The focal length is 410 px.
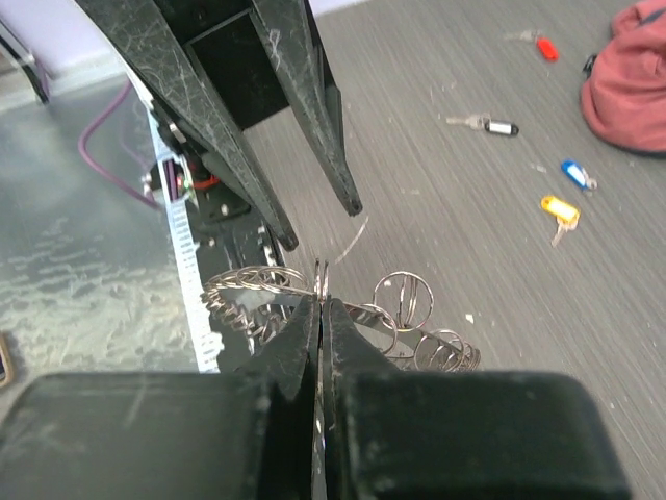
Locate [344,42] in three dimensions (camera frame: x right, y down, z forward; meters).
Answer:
(0.030, -0.361, 0.690)

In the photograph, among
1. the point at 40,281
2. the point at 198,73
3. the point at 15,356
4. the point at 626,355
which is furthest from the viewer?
the point at 40,281

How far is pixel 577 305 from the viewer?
19.00 inches

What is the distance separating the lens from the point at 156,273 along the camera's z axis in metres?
0.546

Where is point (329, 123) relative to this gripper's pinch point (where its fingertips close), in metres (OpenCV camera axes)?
(0.003, -0.065, -0.002)

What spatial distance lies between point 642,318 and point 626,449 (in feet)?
0.487

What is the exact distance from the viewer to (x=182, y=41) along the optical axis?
0.509 ft

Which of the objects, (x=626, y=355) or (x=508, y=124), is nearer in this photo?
(x=626, y=355)

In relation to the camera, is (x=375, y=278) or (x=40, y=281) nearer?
(x=375, y=278)

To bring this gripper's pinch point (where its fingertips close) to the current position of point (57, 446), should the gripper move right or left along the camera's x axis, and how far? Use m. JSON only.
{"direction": "left", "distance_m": 0.019}

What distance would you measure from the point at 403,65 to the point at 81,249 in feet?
1.848

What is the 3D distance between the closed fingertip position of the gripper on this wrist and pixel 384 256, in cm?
38.8

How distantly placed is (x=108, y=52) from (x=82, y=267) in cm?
39.5

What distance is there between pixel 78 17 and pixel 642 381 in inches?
36.60

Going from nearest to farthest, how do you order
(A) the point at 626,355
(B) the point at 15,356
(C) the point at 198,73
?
(C) the point at 198,73 → (A) the point at 626,355 → (B) the point at 15,356

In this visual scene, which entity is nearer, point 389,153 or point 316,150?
point 316,150

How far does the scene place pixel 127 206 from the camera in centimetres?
59.4

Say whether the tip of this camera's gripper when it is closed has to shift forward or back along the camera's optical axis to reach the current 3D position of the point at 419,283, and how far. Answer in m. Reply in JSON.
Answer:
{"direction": "forward", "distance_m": 0.362}

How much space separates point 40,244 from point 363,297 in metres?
0.469

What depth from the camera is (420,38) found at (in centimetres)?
67.8

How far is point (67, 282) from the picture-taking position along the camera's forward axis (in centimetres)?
55.3

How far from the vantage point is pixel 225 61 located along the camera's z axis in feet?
0.566

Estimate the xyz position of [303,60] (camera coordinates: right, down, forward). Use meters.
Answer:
(-0.009, -0.068, 0.144)

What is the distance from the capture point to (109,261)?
0.560 meters

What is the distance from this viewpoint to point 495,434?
3.2 centimetres

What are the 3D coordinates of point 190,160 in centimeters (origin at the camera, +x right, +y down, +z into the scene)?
(-19.1, -13.1, 57.0)

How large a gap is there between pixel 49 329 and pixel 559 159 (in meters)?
0.724
